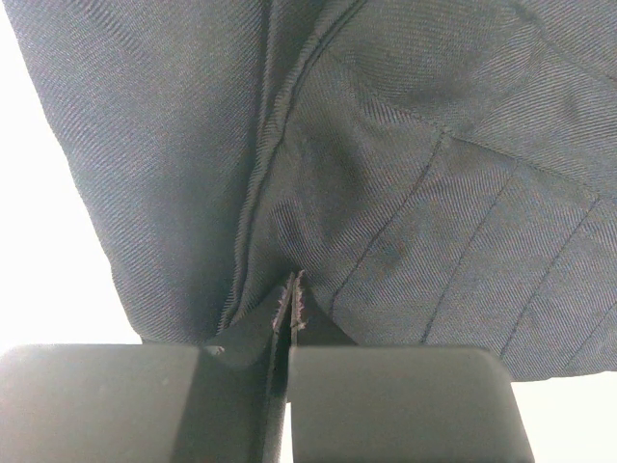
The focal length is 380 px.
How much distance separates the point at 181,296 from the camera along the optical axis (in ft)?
0.390

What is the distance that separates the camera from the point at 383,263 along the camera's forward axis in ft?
0.481

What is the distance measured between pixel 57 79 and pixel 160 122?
0.077 ft

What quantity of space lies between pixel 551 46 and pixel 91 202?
0.159 m

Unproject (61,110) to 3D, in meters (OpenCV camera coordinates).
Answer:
(-0.058, -0.029, 0.088)

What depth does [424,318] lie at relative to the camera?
0.158 m

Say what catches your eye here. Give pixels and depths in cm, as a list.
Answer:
- clothing (386, 174): 13.5 cm

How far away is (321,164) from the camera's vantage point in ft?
0.444

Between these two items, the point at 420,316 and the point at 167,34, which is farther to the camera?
the point at 420,316

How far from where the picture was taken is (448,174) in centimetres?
14.2

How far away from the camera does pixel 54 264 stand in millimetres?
126

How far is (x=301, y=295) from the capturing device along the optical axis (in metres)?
0.116

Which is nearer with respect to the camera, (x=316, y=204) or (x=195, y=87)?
(x=195, y=87)

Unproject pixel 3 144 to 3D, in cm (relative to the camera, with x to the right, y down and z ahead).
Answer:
(-8.6, -2.6, 10.6)

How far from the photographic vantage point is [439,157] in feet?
0.458

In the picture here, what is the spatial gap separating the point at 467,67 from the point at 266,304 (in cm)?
10.3

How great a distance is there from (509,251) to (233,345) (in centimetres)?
12.6

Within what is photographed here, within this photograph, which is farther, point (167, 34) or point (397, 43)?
point (397, 43)
